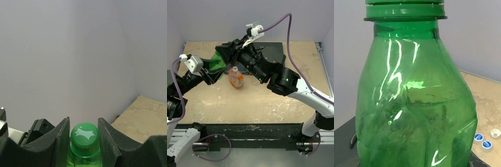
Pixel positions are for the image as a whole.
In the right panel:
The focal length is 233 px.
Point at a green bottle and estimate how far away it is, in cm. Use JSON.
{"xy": [416, 130], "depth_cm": 9.0}
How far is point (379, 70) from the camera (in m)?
0.09
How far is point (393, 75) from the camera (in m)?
0.09
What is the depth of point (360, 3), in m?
0.69
